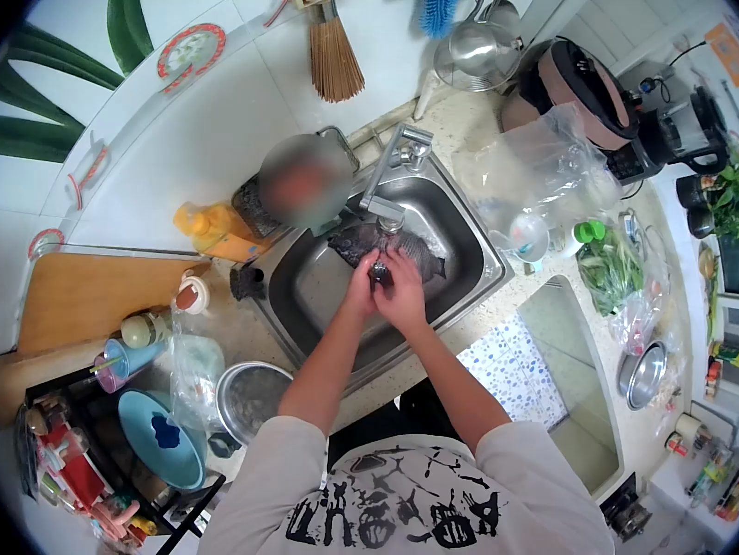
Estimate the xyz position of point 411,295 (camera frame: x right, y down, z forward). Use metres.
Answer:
(0.073, 0.031, 0.497)

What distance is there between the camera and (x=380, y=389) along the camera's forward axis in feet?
2.086

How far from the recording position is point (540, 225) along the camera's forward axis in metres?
0.561

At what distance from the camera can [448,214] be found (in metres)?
0.793

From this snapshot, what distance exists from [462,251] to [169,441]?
1.096 m

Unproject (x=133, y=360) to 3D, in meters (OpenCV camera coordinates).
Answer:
(-0.588, 0.208, 0.503)

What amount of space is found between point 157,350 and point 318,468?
0.610 metres

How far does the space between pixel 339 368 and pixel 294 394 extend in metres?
0.090

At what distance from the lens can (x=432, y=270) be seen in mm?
621

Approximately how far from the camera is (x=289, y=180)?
0.526 metres

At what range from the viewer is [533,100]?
0.421m

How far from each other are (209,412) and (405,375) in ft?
1.704

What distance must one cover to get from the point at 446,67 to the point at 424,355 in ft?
1.725

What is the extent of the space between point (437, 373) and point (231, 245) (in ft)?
1.430

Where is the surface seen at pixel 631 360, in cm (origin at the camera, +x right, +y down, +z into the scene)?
(83.7, 27.6, 59.4)

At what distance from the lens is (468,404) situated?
39.4 cm

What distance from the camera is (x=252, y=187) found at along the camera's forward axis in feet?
1.560

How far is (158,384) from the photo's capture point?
2.118 feet

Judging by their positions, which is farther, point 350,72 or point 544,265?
point 544,265
